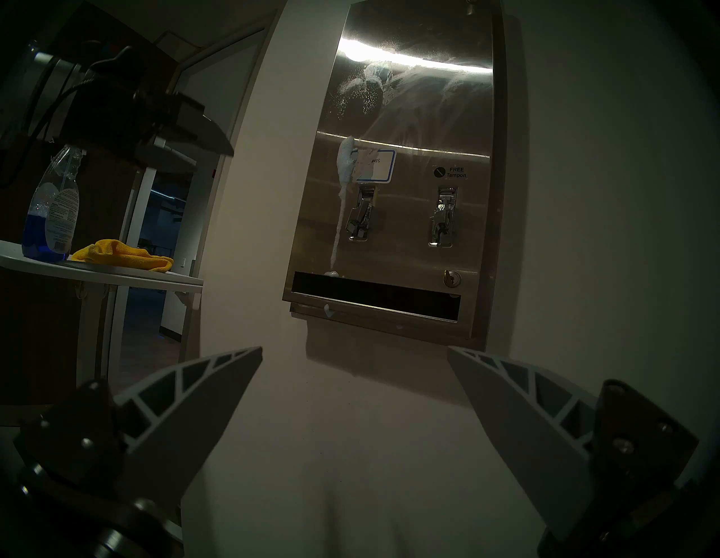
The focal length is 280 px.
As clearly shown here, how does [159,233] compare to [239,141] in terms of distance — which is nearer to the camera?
[239,141]

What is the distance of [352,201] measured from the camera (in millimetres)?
434

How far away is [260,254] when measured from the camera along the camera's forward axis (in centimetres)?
57.3

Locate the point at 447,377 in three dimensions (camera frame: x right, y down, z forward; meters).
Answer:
(0.134, 0.147, 0.387)

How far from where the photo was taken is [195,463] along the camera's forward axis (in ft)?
0.216

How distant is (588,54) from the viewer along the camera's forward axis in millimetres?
343

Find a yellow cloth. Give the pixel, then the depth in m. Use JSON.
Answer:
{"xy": [121, 255], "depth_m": 0.503}

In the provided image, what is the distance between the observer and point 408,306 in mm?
373

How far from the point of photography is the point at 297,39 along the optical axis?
641 millimetres

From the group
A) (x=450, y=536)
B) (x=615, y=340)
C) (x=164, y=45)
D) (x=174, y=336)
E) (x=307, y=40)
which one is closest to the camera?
(x=615, y=340)

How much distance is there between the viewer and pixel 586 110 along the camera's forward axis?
345mm

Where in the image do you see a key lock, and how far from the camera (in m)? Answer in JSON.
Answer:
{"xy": [452, 279], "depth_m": 0.352}

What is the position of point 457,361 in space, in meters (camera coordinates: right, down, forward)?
(0.039, 0.033, 0.102)

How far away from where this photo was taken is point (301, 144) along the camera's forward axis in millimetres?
568

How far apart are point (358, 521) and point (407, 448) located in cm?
16.7

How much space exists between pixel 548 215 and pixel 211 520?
3.089ft

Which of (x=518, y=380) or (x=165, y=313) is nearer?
(x=518, y=380)

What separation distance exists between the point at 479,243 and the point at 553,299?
0.130 m

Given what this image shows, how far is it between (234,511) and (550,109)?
984 millimetres
